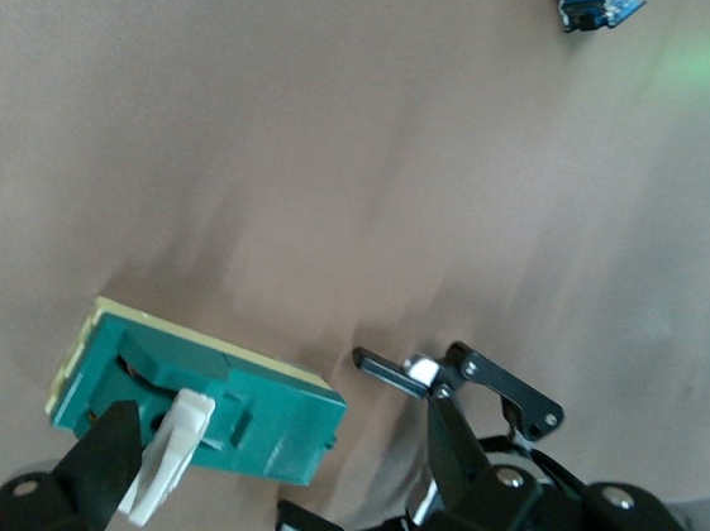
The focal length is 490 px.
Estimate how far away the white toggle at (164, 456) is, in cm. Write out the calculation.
Actual span ≈ 1.4 cm
Opposite edges: (147, 447), (185, 468)
Apparent span = √((185 − 147)² + (468 − 447)²) = 43 px
Depth = focal length × actual span / apparent span = 490 × 1.4 / 43 = 16.0 cm
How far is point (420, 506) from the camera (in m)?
0.27
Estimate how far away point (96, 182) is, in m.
0.19
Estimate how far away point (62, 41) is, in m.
0.17
